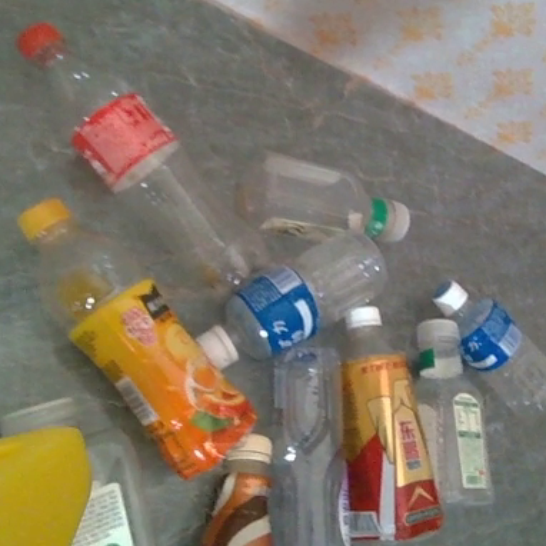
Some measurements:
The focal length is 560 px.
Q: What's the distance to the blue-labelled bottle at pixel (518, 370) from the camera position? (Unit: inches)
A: about 22.1 in
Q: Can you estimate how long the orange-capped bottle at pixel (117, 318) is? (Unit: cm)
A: about 19.9 cm
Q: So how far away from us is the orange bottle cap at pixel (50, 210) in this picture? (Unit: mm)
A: about 362 mm
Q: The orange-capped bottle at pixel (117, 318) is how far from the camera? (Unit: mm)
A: about 349 mm
